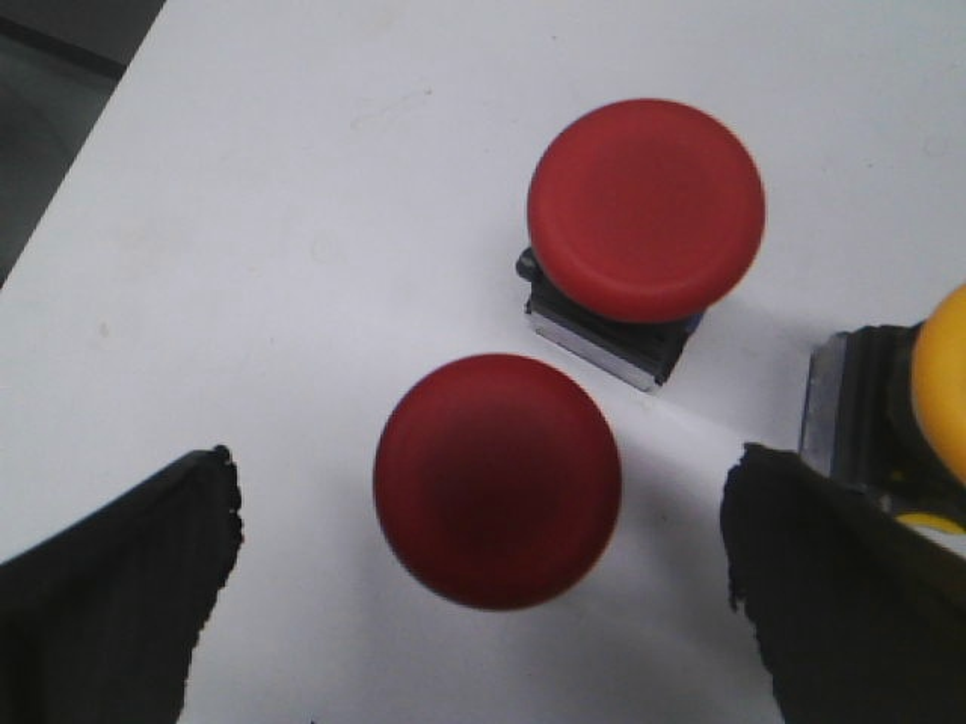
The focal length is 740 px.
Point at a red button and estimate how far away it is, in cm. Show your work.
Position in the image: (498, 463)
Endpoints: (497, 355), (497, 608)
Apparent size = 608 - 355 = 253 px
True size ≈ 3.8 cm
Distance = focal length · true size / apparent size = 740 · 3.8 / 253 = 11.1 cm
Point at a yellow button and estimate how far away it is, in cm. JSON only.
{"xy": [941, 346], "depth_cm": 11.1}
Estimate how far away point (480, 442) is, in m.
0.11
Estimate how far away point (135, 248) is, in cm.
21.2
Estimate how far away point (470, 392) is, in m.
0.12
